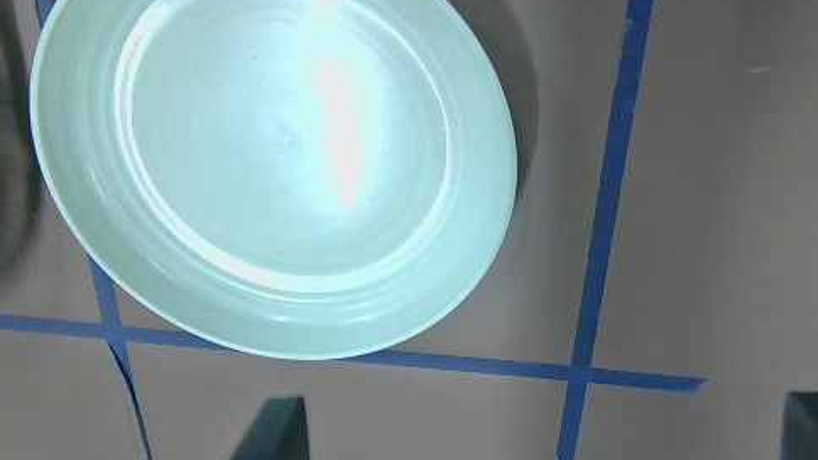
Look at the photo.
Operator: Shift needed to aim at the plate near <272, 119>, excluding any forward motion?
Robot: left 10.5 cm; up 4.4 cm
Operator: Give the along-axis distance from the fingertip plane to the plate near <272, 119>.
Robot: around 18.1 cm
